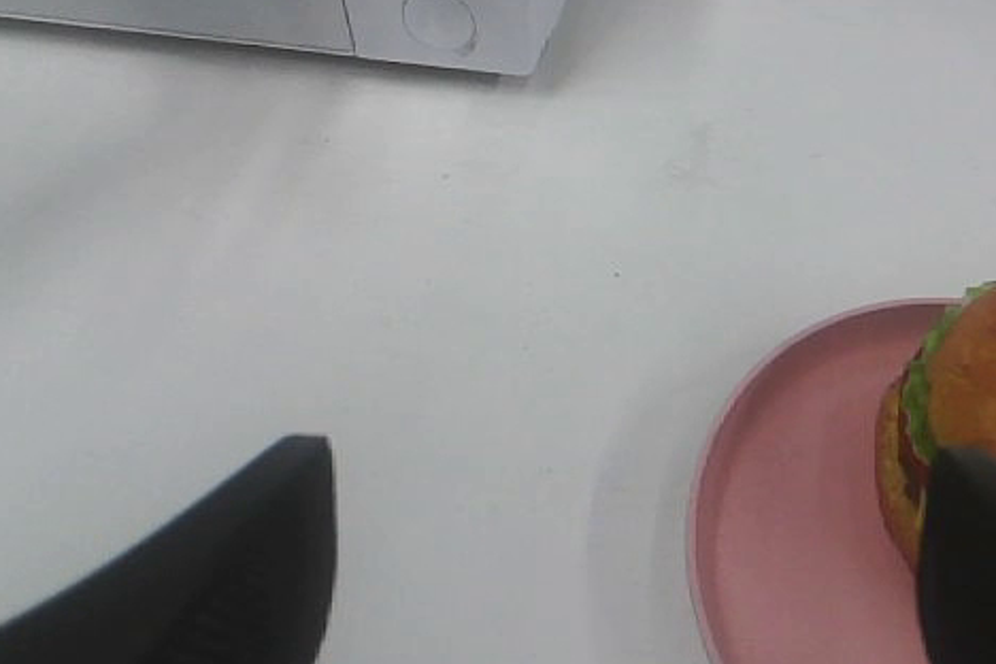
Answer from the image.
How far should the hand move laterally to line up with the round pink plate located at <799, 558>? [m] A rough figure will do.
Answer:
0.06 to the right
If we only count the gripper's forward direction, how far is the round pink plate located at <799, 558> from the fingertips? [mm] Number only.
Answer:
205
